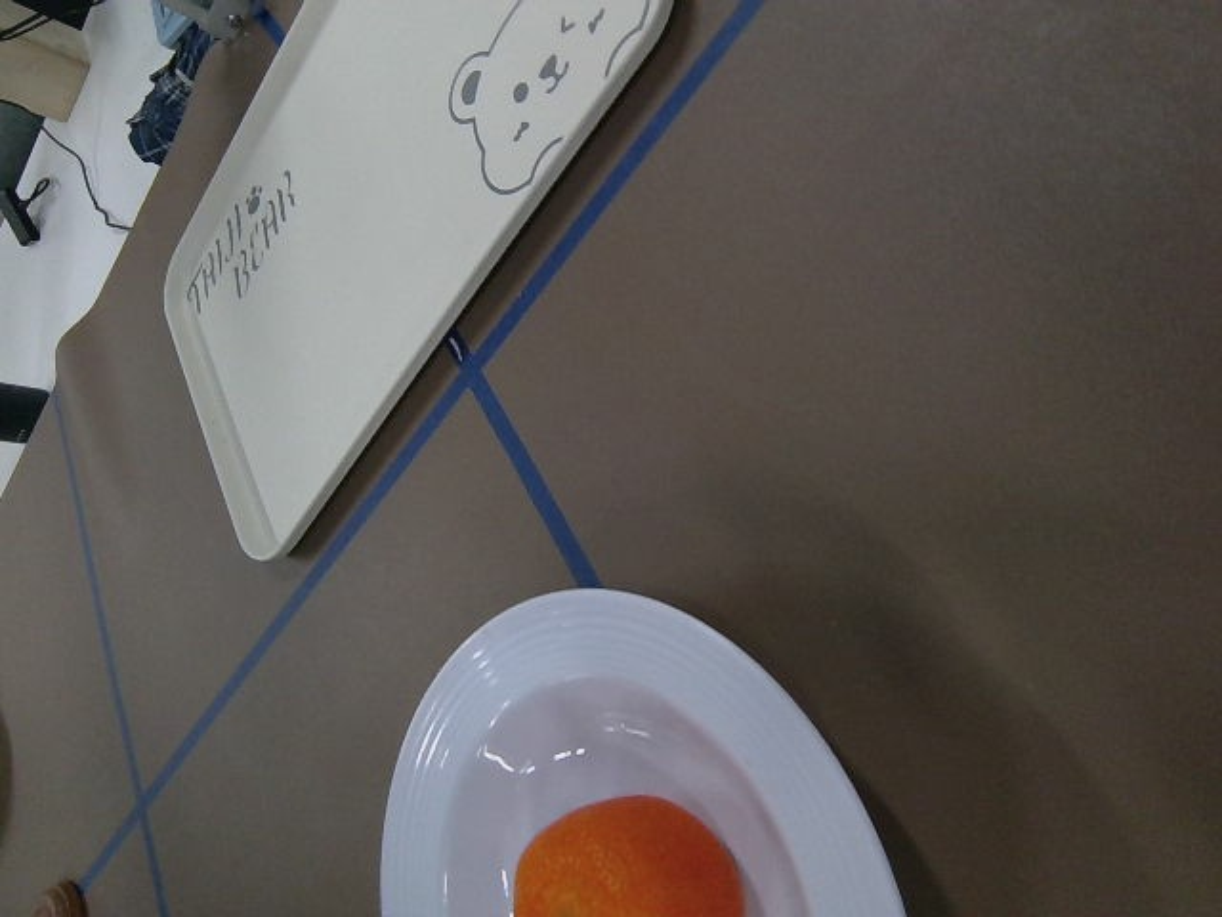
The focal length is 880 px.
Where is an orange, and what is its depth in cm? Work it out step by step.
Pixel: (631, 854)
Endpoints: (522, 856), (730, 856)
Span in the image = 730 - 522 = 208 px
Physical span ≈ 6.6 cm
Depth = focal length · physical span / span in the image = 880 · 6.6 / 208 = 27.9 cm
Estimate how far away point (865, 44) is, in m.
0.30
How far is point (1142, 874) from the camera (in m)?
0.22
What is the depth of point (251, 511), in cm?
51.5
